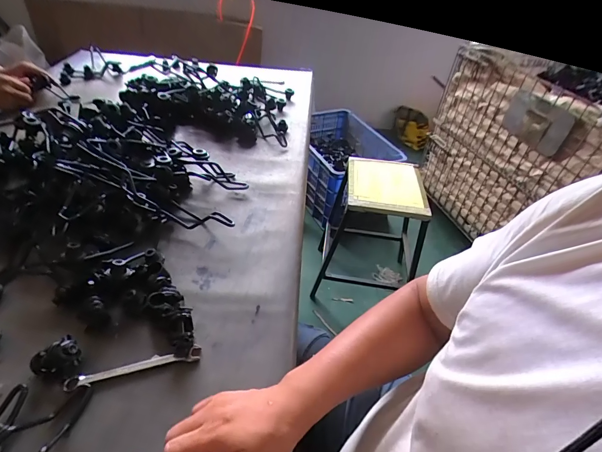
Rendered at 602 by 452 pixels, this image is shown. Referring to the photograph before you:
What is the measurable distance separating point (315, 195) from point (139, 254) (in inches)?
48.41

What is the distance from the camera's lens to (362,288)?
4.910 feet

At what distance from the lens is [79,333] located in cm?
48.9

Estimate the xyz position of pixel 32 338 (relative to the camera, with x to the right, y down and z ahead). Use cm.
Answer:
(-37.6, 15.8, 48.0)

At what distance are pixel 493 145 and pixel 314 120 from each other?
1011mm

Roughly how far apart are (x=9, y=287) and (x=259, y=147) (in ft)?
1.951

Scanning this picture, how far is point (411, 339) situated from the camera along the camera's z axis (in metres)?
0.398

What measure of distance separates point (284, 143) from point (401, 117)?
1900 mm

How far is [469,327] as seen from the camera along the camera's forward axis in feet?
0.963

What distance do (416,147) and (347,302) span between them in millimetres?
1534

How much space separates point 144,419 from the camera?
0.416 meters

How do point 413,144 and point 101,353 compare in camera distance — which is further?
point 413,144

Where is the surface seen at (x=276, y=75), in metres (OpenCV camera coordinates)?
(-0.088, -0.543, 1.236)

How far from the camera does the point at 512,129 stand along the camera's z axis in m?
1.284

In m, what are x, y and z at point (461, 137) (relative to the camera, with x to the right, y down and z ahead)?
(0.731, -0.404, 1.565)

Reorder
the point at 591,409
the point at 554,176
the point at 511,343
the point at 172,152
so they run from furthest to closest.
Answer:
the point at 554,176, the point at 172,152, the point at 511,343, the point at 591,409

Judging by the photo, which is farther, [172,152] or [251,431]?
[172,152]

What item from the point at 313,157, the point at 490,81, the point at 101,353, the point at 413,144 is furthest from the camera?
the point at 413,144

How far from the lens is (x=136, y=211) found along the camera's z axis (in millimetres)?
649

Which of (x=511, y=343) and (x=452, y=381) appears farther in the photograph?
(x=452, y=381)

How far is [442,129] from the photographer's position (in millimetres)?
1676

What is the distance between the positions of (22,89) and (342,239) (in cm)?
121.2

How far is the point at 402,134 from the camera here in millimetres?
2545
